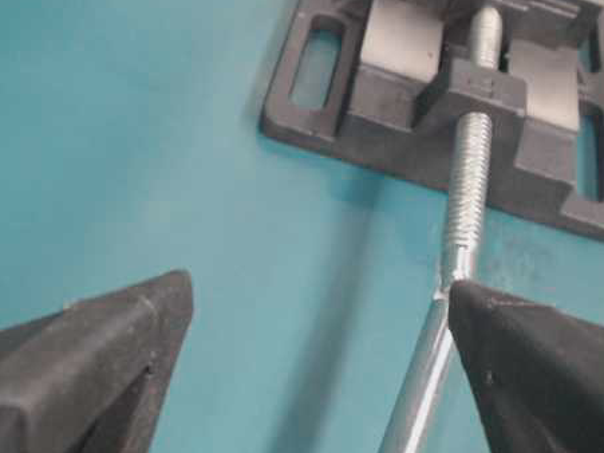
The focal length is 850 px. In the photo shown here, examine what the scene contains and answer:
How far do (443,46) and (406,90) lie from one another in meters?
0.055

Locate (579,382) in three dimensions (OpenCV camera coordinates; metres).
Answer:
(0.031, 0.017, 0.095)

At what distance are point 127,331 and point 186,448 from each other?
6.27 inches

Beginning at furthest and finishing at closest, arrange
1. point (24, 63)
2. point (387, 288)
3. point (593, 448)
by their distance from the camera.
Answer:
point (24, 63), point (387, 288), point (593, 448)

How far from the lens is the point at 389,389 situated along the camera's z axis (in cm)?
29.7

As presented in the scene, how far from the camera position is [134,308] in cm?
12.1

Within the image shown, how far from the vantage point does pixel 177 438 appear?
266mm

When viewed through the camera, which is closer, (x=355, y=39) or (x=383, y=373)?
(x=383, y=373)

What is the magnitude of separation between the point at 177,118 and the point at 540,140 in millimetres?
153

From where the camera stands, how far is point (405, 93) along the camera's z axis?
35.7cm

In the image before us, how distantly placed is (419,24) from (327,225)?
114mm

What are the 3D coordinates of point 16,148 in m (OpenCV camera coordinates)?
(-0.107, -0.030, 0.321)

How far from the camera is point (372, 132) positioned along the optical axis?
346 millimetres

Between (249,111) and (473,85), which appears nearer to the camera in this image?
(473,85)

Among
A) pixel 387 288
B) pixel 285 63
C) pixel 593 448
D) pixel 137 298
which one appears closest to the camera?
pixel 593 448

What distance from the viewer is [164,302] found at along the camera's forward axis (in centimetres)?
13.3

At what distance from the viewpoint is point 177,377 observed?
27.9 centimetres

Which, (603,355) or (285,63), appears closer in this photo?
(603,355)

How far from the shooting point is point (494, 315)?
0.417 feet

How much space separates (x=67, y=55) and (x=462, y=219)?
0.591 feet

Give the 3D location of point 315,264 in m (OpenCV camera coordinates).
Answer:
(0.005, 0.014, 0.322)

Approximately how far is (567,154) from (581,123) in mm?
70

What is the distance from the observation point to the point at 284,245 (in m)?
0.324
